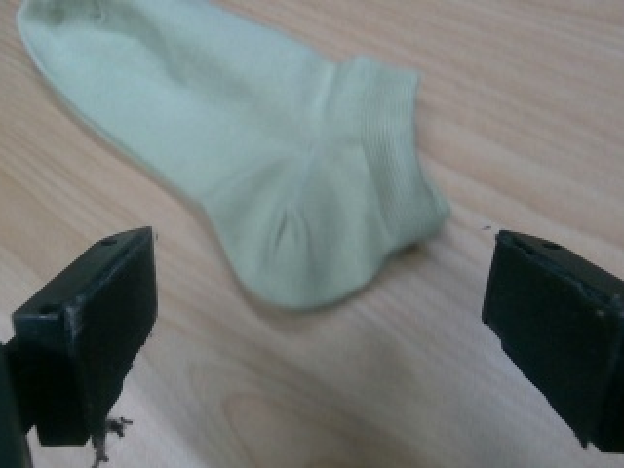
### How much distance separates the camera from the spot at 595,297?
Roughly 70 mm.

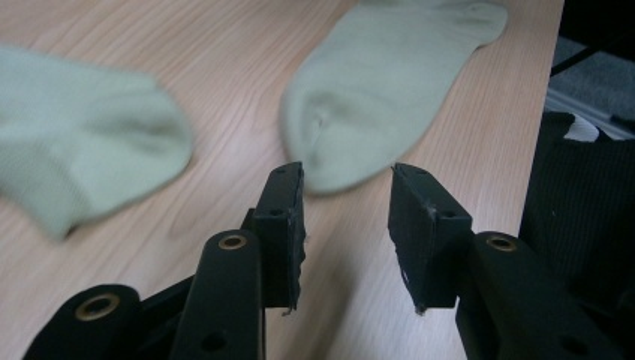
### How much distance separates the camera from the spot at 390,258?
Roughly 131 mm.

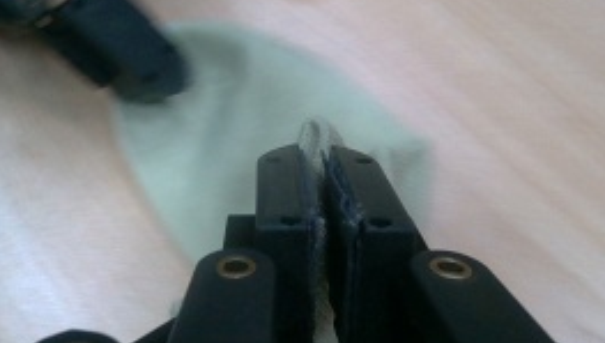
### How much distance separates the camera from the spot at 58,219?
Roughly 143 mm.

